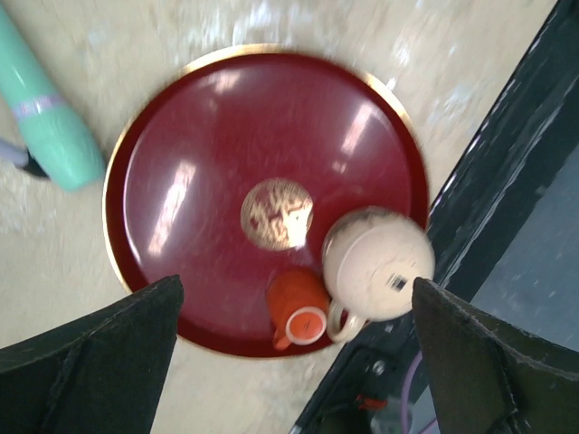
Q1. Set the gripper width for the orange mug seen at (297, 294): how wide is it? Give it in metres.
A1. 0.059

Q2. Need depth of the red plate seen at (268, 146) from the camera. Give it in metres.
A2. 0.359

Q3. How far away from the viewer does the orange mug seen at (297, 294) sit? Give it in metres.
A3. 0.376

